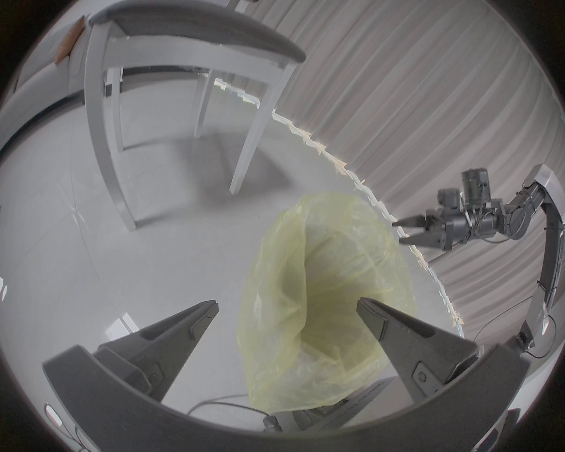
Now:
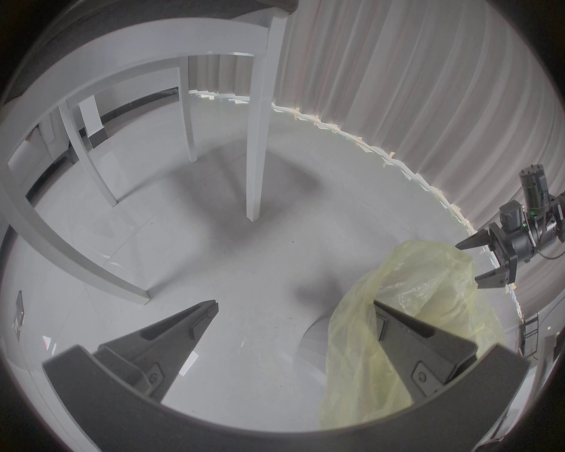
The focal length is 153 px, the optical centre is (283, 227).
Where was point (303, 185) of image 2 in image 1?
[278, 181]
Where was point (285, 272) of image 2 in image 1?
[248, 235]
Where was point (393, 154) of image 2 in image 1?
[364, 180]
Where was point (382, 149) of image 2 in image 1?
[355, 174]
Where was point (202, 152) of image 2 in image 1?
[205, 133]
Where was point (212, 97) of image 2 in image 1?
[223, 87]
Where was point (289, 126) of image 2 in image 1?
[281, 134]
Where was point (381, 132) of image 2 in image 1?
[359, 159]
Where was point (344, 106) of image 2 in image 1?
[333, 131]
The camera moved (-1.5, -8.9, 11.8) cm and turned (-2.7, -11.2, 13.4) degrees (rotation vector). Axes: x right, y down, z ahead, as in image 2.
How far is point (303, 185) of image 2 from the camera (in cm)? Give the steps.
Same point in image 1: (278, 181)
Lens distortion: small
Corrected for the turn = (278, 181) rotated by (2.7, 11.2, -13.4) degrees = (296, 172)
Disparity in y = 172 - 185 = -13 px
Pixels from centre = 172 - 227 = -55 px
Depth = (focal length * move down - pixels from centre * move ahead) / disparity = (153 * (-8.9) - (-55) * 11.8) / (-13) = (-1361.7 - (-649)) / (-13) = -712.7 / (-13) = 54.8 cm
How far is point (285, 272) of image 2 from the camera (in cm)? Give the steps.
Same point in image 1: (248, 235)
Lens distortion: small
Corrected for the turn = (248, 235) rotated by (2.7, 11.2, -13.4) degrees = (280, 232)
Disparity in y = 232 - 272 = -40 px
Pixels from centre = 232 - 227 = 5 px
Depth = (focal length * move down - pixels from centre * move ahead) / disparity = (153 * (-8.9) - 5 * 11.8) / (-40) = (-1361.7 - 59) / (-40) = -1420.7 / (-40) = 35.5 cm
